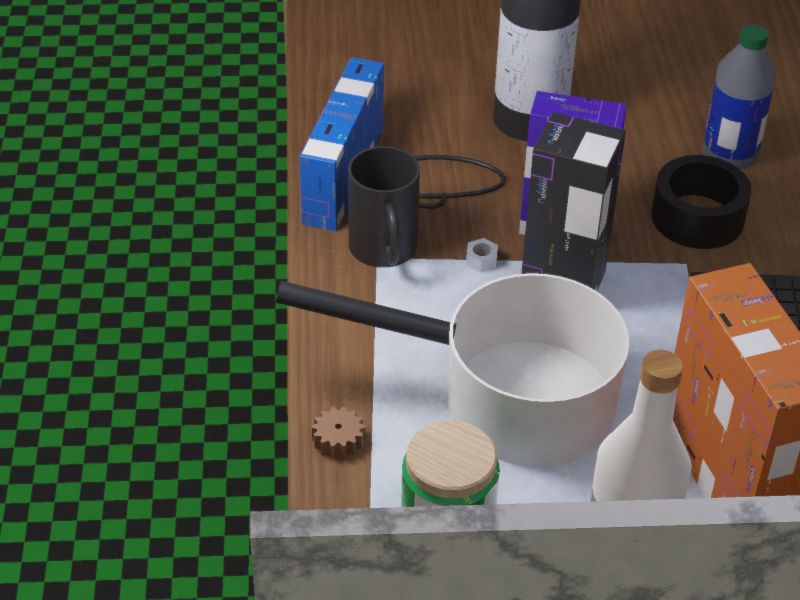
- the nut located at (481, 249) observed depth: 1.76m
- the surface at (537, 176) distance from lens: 1.61m
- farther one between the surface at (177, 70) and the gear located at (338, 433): the surface at (177, 70)
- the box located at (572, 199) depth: 1.61m
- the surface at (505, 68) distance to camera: 1.85m
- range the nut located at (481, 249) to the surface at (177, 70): 1.86m
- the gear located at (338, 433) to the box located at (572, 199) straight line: 0.33m
